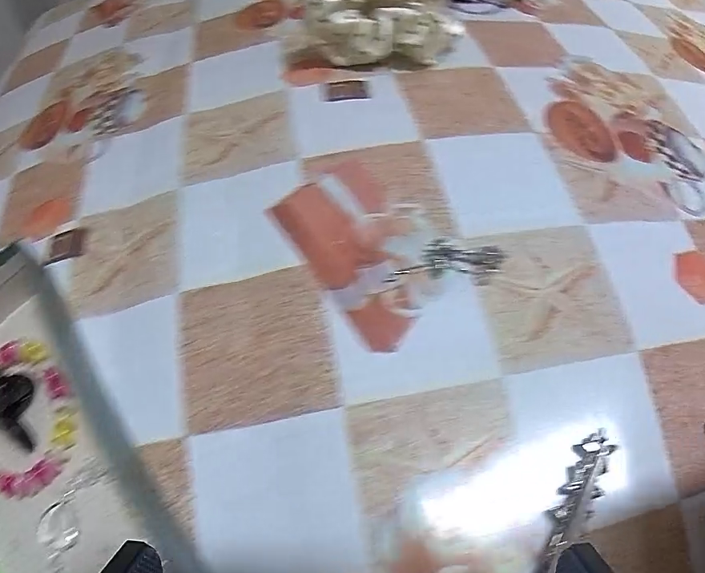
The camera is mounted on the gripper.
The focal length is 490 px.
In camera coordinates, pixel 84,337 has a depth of 8in.
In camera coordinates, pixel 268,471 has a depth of 7in.
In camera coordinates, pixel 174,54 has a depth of 13in.
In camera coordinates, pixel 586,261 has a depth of 8in.
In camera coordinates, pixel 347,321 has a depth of 8in.
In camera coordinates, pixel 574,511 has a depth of 6in.
